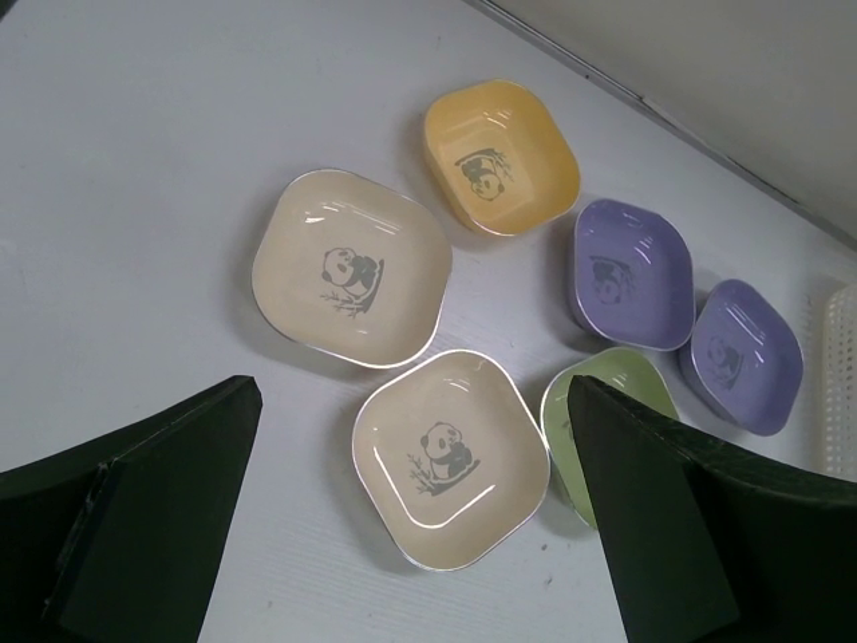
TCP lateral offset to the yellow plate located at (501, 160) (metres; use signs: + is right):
0.074
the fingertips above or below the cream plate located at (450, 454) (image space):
above
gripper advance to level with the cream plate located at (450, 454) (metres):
0.103
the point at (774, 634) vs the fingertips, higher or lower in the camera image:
lower
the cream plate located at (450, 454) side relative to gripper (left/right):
right
